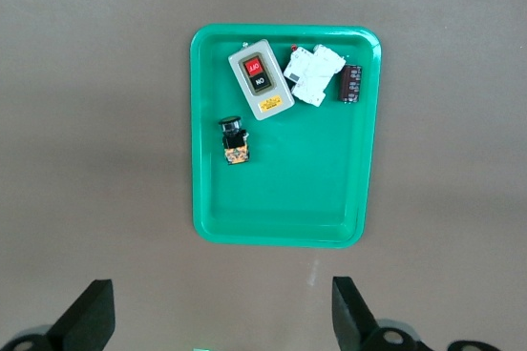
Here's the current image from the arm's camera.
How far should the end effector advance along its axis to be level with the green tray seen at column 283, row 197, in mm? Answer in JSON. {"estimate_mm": 421}
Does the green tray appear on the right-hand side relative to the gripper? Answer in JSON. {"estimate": true}
